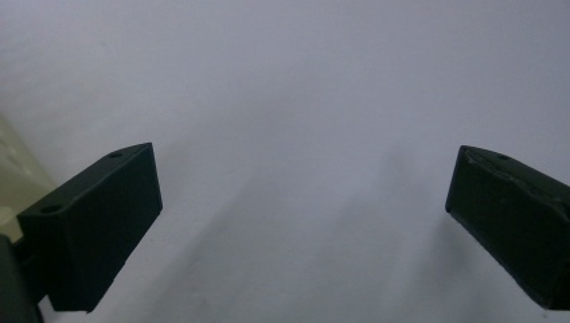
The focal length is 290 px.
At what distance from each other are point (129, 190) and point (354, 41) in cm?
14.8

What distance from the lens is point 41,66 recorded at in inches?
6.95

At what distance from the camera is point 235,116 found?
0.491 feet

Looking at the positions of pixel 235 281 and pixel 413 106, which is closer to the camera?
pixel 235 281

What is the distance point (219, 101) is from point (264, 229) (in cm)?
7.3

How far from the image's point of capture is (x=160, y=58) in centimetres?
17.3

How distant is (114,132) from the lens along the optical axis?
150 mm

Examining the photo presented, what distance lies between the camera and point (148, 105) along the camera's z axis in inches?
6.17

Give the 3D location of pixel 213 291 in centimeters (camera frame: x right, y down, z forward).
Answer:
(-2.7, 4.9, 11.1)

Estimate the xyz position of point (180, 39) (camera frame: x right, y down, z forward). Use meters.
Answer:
(-0.065, -0.075, 0.180)

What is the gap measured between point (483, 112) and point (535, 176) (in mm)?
90

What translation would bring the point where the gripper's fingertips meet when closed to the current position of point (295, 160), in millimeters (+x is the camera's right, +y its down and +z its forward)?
(-5, -2, 24)

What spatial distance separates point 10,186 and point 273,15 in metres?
0.16

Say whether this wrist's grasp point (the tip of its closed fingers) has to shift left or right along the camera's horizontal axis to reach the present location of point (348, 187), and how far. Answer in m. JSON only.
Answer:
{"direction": "right", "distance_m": 0.018}

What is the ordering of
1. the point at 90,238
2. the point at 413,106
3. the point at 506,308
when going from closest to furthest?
the point at 90,238 → the point at 506,308 → the point at 413,106

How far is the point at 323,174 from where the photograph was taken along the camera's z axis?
13.1 cm

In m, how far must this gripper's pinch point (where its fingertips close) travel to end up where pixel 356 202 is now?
0.03

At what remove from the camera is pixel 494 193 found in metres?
0.07

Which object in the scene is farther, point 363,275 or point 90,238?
point 363,275

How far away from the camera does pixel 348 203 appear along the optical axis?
0.406ft

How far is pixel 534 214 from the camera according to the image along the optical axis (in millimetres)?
60

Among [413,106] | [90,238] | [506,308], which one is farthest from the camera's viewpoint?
[413,106]

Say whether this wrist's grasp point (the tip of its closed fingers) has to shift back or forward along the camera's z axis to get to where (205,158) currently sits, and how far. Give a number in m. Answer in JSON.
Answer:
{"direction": "forward", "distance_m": 0.027}

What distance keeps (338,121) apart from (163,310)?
0.11m

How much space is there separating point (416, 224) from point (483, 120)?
2.58 inches

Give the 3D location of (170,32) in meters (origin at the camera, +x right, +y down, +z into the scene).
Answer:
(-0.073, -0.081, 0.183)
